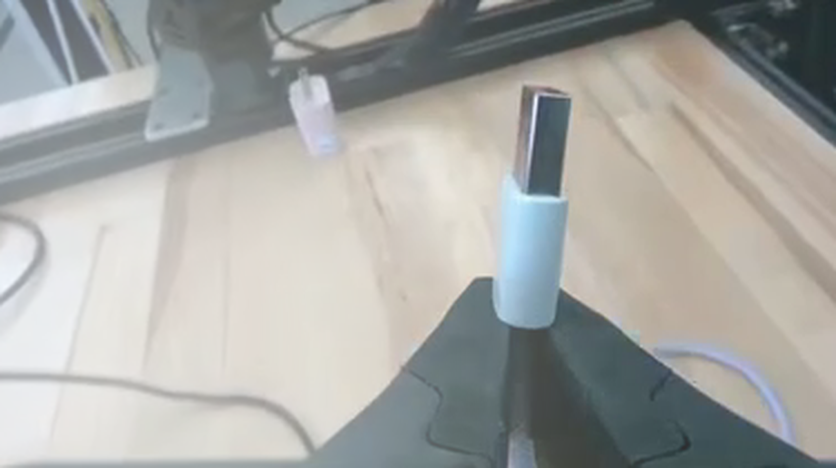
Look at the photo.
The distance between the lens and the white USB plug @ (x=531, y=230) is 9 cm.
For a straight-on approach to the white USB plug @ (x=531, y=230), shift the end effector 0 cm right and 2 cm up.
